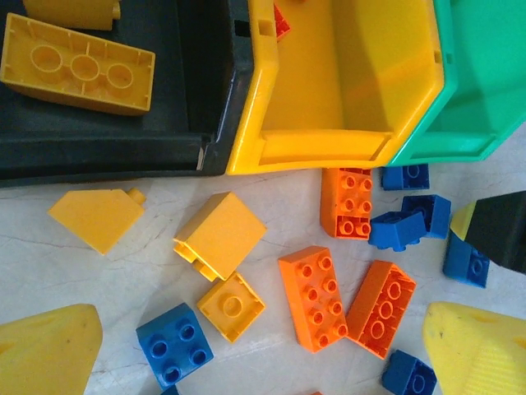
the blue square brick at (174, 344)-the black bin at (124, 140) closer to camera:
black bin
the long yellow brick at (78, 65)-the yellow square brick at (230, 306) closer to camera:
long yellow brick
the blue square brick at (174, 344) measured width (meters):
0.031
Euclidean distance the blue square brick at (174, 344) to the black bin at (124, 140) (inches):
4.3
